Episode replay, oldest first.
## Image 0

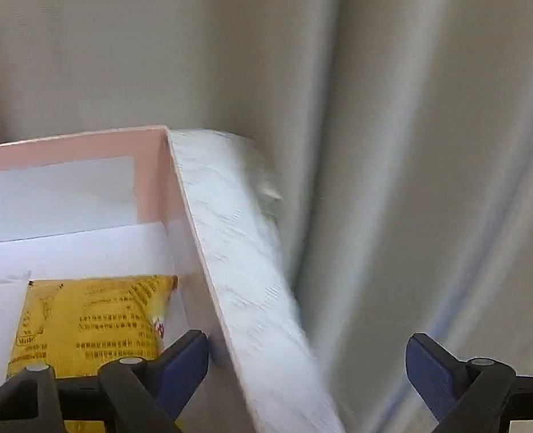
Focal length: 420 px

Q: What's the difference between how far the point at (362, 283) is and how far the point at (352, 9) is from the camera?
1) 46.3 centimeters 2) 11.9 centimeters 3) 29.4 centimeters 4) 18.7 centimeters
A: 4) 18.7 centimeters
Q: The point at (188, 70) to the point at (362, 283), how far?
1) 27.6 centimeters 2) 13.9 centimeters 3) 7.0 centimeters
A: 1) 27.6 centimeters
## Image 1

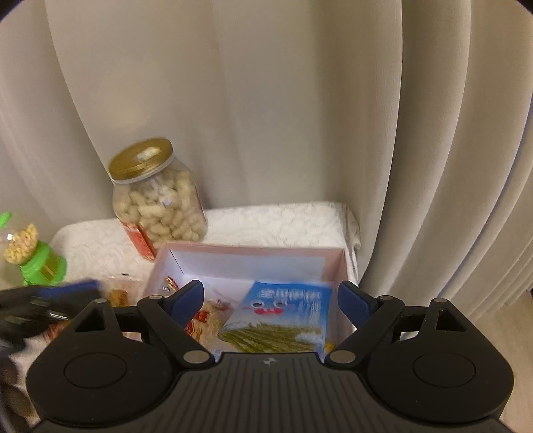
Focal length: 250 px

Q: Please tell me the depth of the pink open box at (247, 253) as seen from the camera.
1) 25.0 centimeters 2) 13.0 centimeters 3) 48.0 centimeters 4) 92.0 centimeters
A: 1) 25.0 centimeters
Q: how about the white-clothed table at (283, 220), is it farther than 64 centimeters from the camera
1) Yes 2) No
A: 2) No
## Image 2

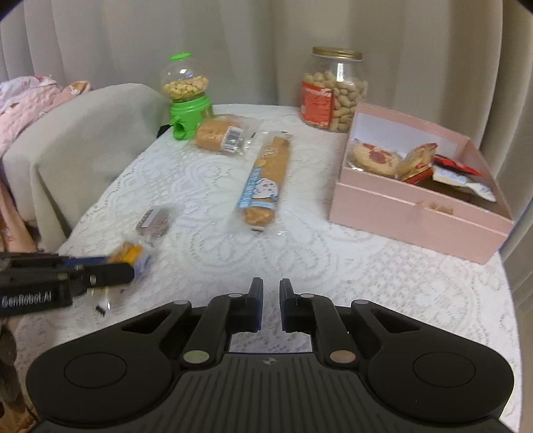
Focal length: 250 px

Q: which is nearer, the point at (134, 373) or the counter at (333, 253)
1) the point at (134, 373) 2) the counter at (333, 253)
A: 1) the point at (134, 373)
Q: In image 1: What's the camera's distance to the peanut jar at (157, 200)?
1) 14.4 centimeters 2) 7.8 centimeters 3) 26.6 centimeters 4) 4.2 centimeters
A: 3) 26.6 centimeters
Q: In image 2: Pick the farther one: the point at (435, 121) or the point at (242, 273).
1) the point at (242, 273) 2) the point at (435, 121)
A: 2) the point at (435, 121)
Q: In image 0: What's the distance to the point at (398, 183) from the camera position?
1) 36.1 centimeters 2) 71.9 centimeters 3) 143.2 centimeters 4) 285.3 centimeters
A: 1) 36.1 centimeters
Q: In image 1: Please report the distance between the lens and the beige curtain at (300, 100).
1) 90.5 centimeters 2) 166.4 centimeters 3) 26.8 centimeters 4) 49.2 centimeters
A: 3) 26.8 centimeters
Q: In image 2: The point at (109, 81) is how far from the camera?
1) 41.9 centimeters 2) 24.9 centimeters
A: 1) 41.9 centimeters
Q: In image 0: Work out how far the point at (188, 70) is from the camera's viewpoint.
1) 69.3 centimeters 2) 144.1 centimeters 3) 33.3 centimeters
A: 3) 33.3 centimeters
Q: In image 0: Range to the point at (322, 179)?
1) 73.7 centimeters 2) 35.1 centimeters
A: 2) 35.1 centimeters
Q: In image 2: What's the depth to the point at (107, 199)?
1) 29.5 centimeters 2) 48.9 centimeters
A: 1) 29.5 centimeters
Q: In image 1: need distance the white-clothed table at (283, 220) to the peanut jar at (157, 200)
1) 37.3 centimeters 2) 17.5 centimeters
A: 2) 17.5 centimeters
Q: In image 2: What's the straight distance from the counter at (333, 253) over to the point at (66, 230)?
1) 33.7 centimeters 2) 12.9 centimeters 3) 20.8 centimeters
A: 1) 33.7 centimeters
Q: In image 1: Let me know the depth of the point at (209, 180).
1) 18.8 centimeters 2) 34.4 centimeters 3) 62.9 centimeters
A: 2) 34.4 centimeters
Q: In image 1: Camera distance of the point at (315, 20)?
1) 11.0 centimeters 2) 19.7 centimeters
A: 2) 19.7 centimeters
